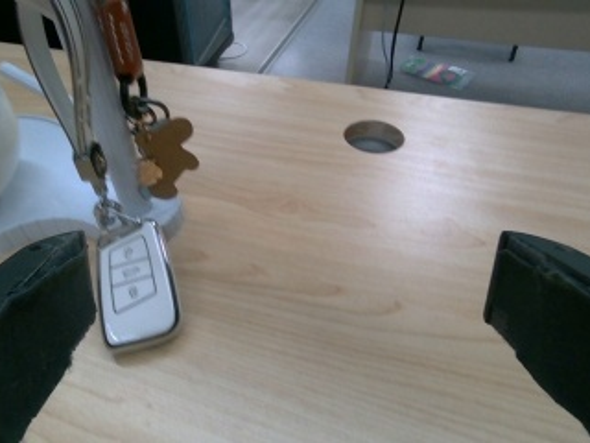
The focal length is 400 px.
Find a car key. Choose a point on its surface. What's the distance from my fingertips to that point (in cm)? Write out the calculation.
Where the fingertips would meet: pixel (287, 244), depth ~ 11.2 cm
Car key: pixel (137, 294), depth ~ 20.4 cm
Forward = object depth - fingertip depth = 20.4 - 11.2 = 9.2 cm
Right of the fingertips ~ -6.9 cm
Down from the fingertips ~ 3.1 cm
Distance = sqrt(forward**2 + right**2 + down**2) = sqrt(9.2**2 + (-6.9)**2 + 3.1**2) = 11.9 cm
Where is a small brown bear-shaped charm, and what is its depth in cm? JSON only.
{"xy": [159, 139], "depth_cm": 23.0}
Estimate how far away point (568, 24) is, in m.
1.094
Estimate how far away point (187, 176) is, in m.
0.307
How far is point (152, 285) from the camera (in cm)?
20.7
